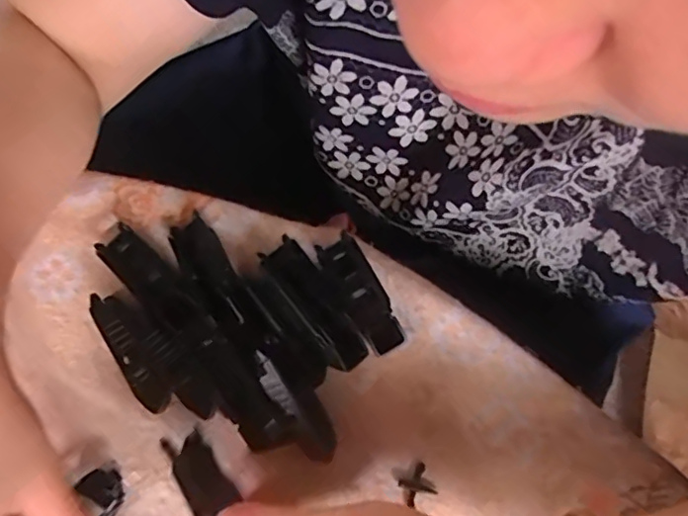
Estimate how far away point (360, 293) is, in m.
0.293
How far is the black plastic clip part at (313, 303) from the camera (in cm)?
28.8
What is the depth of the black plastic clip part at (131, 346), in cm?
28.2
